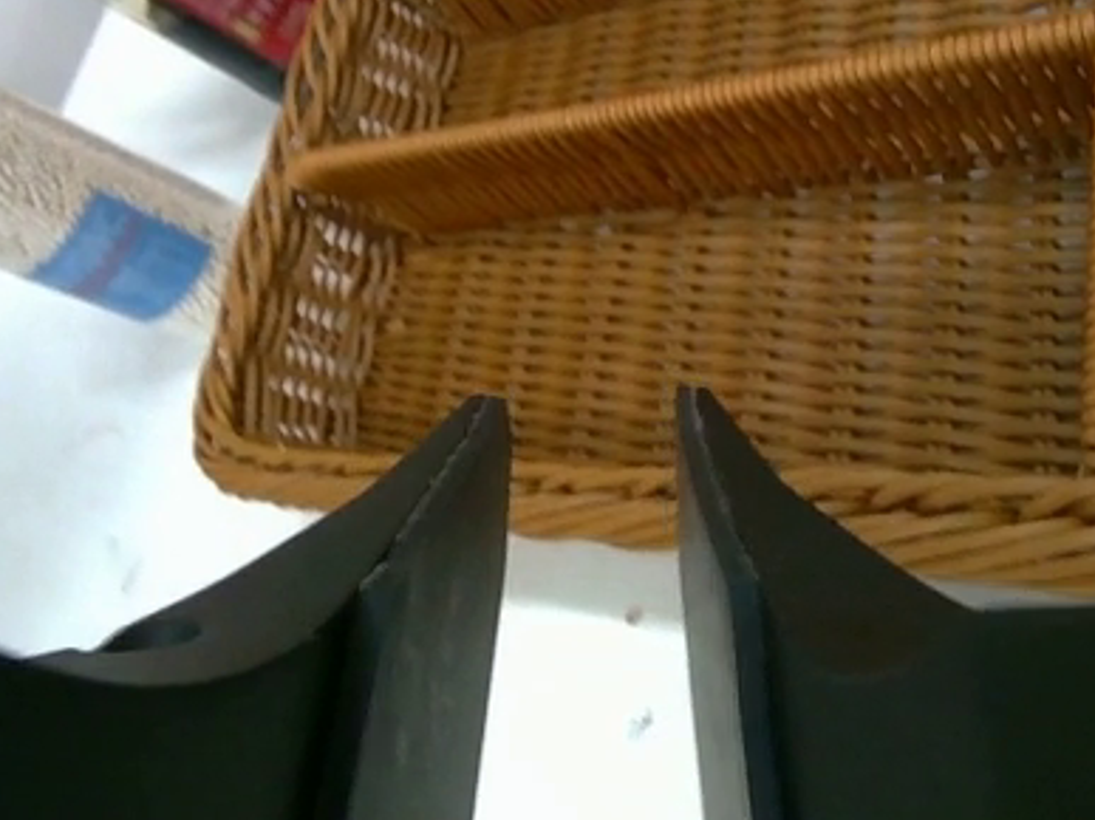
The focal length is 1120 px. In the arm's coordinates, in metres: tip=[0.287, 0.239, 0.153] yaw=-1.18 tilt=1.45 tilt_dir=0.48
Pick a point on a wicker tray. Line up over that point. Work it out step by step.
Wicker tray: at (909, 335)
Where the gripper would land: (960, 605)
Offset right in the image ≈ -0.002 m
Offset up in the image ≈ 0.064 m
Image right, in the arm's axes = (cos(yaw), sin(yaw)) = (cos(-1.18), sin(-1.18)) = (0.381, -0.925)
Image up, in the arm's axes = (-sin(yaw), cos(yaw)) = (0.925, 0.381)
Move = offset right × image right + offset up × image up = -0.002 × (0.381, -0.925) + 0.064 × (0.925, 0.381) = (0.058, 0.026) m
Goal = tip + move = (0.287, 0.239) + (0.058, 0.026) = (0.345, 0.265) m
Distance to move = √(0.058² + 0.026²) = 0.064 m
Already lined up (within 0.02 m)? 0.064 ≥ 0.02, so no
